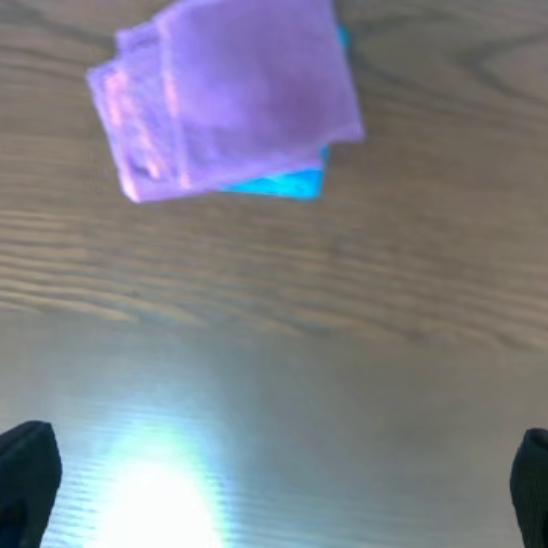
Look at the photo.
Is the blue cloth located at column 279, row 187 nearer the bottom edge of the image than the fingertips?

no

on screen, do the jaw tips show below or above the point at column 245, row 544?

above

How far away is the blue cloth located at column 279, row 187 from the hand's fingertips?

32.2 centimeters

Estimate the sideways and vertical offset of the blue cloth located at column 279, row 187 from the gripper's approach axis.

left 0.3 centimeters, down 4.0 centimeters

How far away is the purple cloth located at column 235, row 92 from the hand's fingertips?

28.1 centimeters

